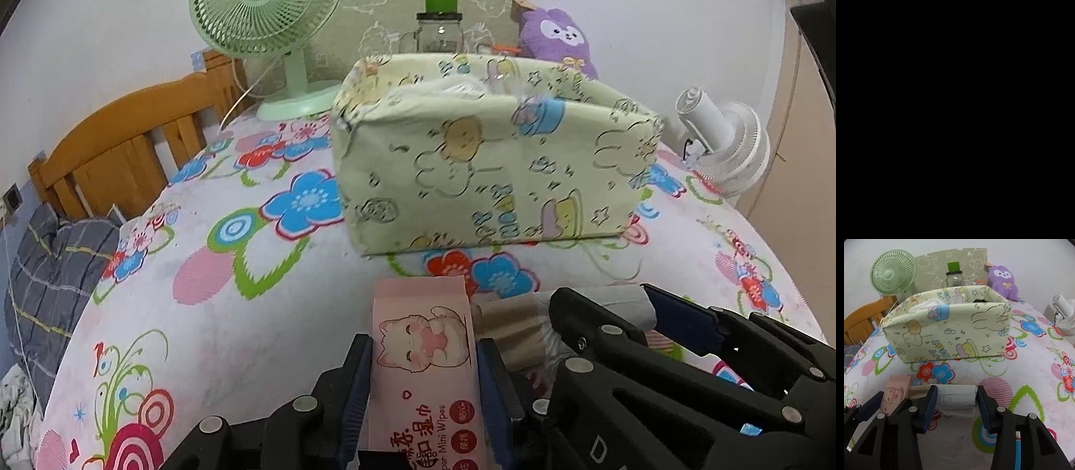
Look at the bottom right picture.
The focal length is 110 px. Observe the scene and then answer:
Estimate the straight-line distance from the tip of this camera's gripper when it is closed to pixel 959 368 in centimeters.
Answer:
5.6

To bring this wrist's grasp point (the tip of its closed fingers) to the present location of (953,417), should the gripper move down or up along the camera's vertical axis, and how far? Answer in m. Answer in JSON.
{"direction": "down", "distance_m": 0.036}

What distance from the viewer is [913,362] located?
0.641 feet

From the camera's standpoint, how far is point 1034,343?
204 millimetres

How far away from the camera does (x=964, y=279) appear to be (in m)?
0.504

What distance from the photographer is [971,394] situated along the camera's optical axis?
0.105 metres

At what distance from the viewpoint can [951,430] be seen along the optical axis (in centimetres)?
11.0

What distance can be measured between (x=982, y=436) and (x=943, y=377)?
106 mm

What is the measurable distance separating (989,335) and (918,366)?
0.136 m

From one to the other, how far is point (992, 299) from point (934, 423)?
22.3 centimetres

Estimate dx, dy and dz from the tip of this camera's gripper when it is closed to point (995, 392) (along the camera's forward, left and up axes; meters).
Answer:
(0.014, -0.053, -0.009)

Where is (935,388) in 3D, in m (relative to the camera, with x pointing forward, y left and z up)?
(0.108, 0.025, -0.036)

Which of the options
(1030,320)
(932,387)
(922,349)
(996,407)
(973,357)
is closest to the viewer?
(996,407)

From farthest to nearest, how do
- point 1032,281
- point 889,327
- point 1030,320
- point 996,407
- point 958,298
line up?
point 1032,281 > point 1030,320 > point 958,298 > point 889,327 > point 996,407

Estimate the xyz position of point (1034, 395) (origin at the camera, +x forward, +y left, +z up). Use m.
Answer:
(0.125, -0.112, -0.059)

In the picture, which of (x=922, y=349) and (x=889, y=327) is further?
(x=922, y=349)

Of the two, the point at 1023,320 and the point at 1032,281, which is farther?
the point at 1032,281

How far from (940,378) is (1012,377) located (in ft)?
0.373

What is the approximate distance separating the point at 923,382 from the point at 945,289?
217mm

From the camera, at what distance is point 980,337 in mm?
157

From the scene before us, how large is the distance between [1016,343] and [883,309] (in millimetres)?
757

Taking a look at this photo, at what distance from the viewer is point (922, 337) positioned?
152 millimetres

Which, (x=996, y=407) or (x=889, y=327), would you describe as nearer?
(x=996, y=407)

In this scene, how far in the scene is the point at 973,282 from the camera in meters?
0.460

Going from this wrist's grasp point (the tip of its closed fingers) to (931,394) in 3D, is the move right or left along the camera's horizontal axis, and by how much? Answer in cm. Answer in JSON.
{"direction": "left", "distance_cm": 2.5}

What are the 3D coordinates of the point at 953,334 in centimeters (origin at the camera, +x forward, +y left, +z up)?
(15.3, 0.9, 2.9)

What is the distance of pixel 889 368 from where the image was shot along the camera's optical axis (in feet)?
0.653
